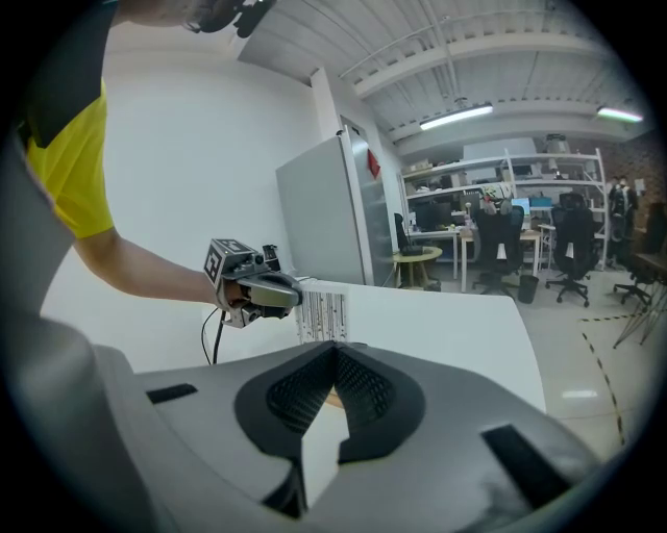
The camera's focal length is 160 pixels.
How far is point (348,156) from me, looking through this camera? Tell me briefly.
The camera sees point (348,156) at a depth of 66.1 centimetres.
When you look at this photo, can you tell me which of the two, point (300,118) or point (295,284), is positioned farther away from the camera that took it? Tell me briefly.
Of the pair point (300,118) and point (295,284), the one farther out is point (300,118).
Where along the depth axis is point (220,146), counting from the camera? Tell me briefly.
The range from the camera to point (220,146) is 74.5 centimetres.
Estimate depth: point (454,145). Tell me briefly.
The depth of point (454,145) is 237.6 centimetres.
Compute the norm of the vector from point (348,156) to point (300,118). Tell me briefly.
Straight-line distance, point (348,156) to point (300,118): 107.9 centimetres.
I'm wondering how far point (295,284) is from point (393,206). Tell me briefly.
A string stretched from point (393,206) to point (295,284) would measure 259.2 centimetres.
